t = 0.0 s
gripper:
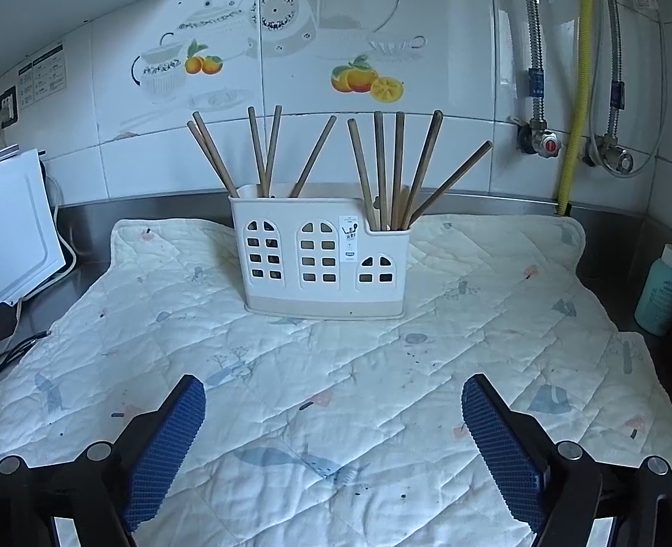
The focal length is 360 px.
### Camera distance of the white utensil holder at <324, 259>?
379 millimeters.

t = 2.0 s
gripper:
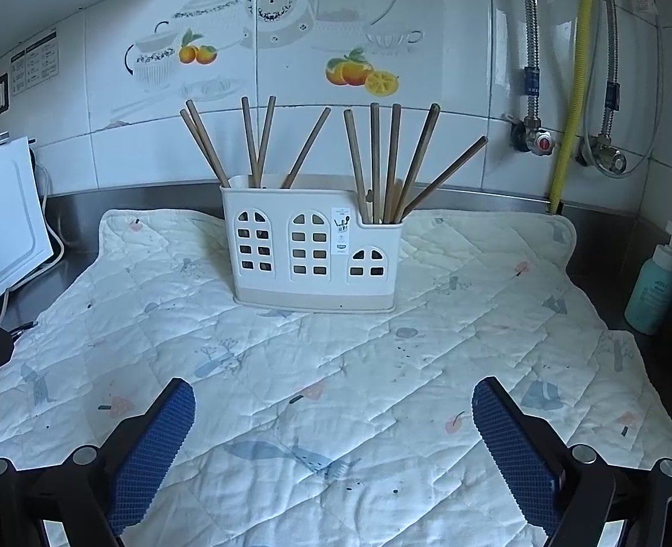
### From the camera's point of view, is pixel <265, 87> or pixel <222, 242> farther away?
Pixel <222, 242>.

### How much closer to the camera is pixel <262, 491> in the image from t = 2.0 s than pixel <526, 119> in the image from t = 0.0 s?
218 millimeters.

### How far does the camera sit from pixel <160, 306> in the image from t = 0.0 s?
437 millimeters.

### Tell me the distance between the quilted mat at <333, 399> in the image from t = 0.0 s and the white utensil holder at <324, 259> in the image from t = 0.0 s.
149 millimeters.

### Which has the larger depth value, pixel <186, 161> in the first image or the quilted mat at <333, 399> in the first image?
Pixel <186, 161> in the first image.

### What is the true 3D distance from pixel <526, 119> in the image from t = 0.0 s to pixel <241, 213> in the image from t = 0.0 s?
414 millimeters.

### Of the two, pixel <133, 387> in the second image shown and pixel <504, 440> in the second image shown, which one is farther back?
Pixel <133, 387> in the second image shown.

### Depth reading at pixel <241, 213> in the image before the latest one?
370 millimeters.

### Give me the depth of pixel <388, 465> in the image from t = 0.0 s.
236 millimeters.

